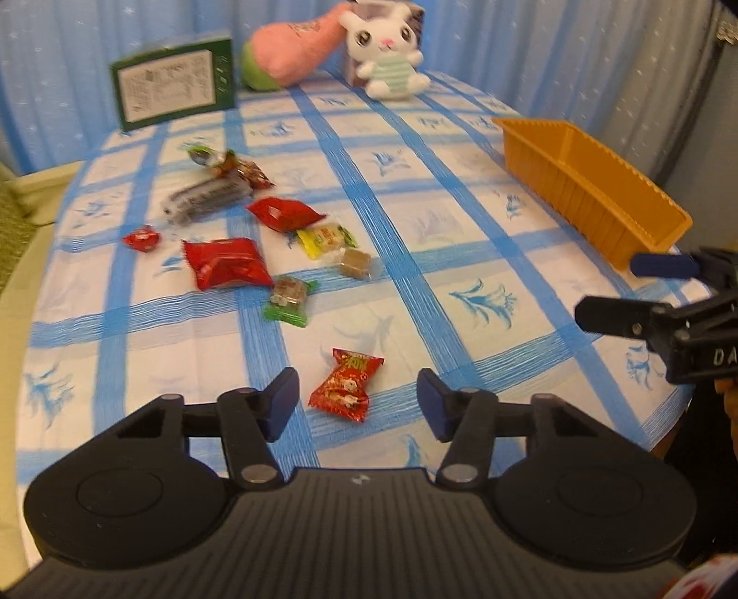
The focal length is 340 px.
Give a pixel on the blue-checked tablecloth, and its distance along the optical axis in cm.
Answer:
(415, 217), 32.6 cm

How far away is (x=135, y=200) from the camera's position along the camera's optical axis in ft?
1.018

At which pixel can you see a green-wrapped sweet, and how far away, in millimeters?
(288, 297), 231 millimeters

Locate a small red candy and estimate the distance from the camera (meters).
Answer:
[347, 390], 0.189 meters

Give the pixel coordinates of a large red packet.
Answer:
(226,263)

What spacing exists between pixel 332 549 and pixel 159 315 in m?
0.235

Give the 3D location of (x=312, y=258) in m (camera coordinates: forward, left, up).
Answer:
(0.275, 0.038, 0.027)

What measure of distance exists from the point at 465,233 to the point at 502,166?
7.26 inches

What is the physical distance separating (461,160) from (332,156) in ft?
0.552

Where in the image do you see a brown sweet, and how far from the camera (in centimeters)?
[355, 265], 26.3 centimeters

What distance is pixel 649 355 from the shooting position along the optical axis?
238 millimetres

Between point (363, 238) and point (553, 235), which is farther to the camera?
point (553, 235)

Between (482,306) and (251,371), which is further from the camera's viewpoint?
(482,306)

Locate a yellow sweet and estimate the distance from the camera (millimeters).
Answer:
[325,237], 278 millimeters

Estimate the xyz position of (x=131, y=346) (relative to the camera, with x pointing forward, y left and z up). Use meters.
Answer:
(0.205, 0.164, -0.039)

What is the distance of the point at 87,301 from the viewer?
0.223 m

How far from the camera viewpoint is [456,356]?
0.229 meters

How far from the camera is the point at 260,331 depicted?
0.227 meters

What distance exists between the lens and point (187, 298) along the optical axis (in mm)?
238

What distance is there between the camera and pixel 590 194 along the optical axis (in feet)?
0.960

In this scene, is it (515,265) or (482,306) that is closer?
(482,306)

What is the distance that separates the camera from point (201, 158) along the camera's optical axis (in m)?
0.327

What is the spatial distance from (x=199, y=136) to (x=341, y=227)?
0.285 metres
